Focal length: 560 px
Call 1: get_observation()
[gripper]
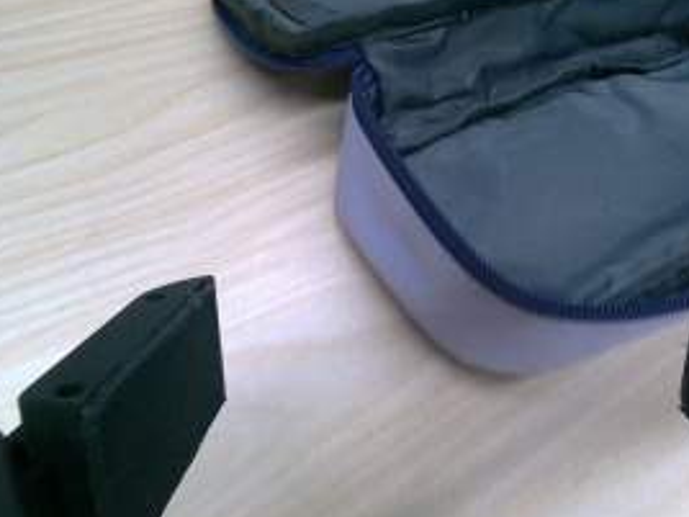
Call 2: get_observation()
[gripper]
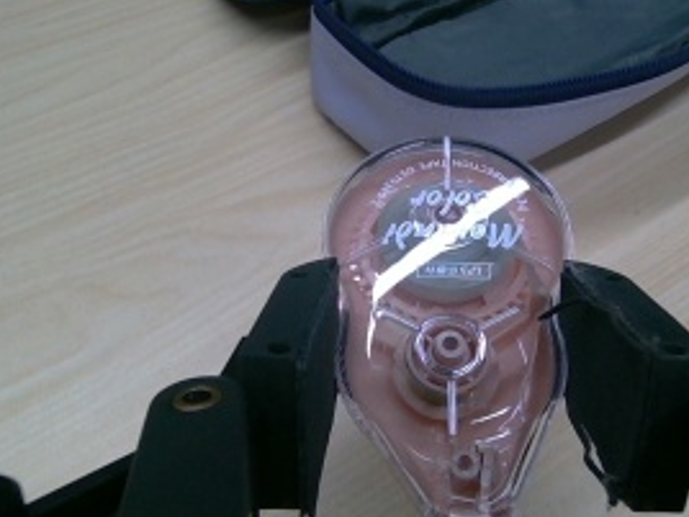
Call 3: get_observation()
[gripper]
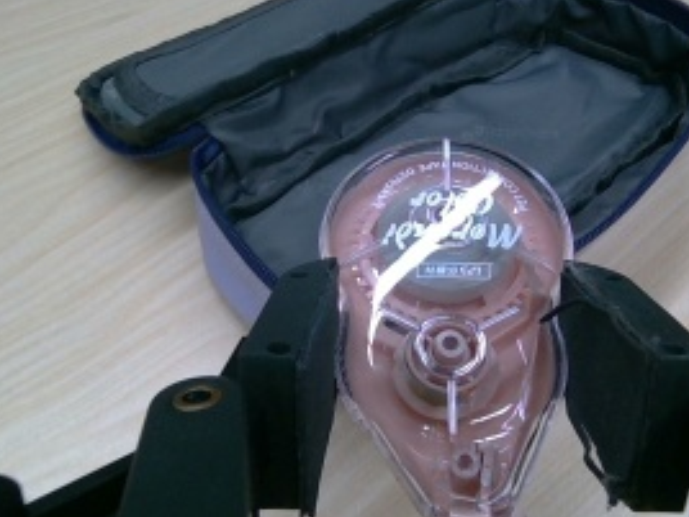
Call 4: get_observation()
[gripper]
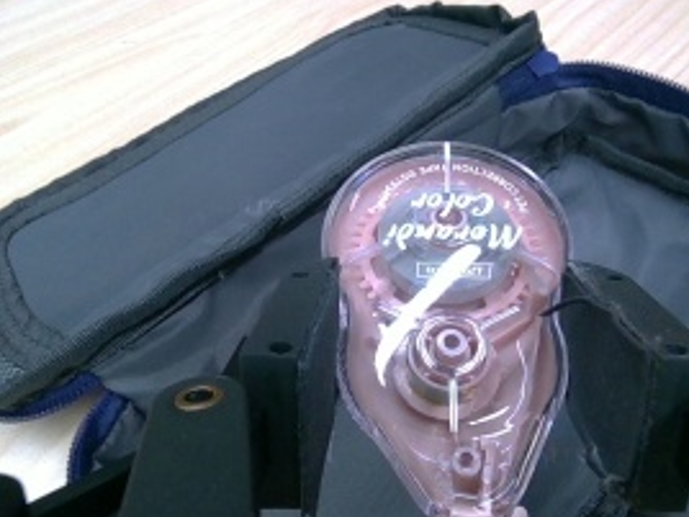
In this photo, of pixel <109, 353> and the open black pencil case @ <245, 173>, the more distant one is the open black pencil case @ <245, 173>.
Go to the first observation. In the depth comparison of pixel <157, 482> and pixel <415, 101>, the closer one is pixel <157, 482>.
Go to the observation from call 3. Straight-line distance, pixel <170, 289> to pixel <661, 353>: 18.5 cm.
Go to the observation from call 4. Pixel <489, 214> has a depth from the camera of 10.5 cm.
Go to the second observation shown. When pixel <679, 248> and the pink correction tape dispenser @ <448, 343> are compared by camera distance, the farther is pixel <679, 248>.
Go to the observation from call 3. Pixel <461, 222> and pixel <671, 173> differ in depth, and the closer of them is pixel <461, 222>.
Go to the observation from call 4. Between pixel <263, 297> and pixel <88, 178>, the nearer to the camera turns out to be pixel <263, 297>.
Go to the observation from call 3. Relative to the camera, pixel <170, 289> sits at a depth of 21.9 cm.
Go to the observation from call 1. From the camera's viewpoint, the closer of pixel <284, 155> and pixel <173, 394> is pixel <173, 394>.
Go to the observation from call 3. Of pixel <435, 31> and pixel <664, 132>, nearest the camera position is pixel <664, 132>.
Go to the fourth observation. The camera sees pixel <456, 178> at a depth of 11.2 cm.
